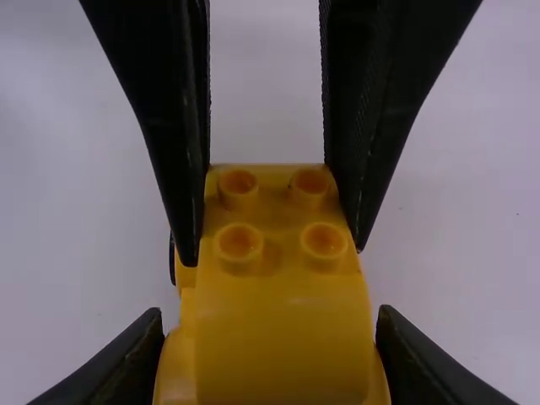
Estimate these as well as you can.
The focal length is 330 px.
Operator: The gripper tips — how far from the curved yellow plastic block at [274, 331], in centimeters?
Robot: about 3.7 centimeters
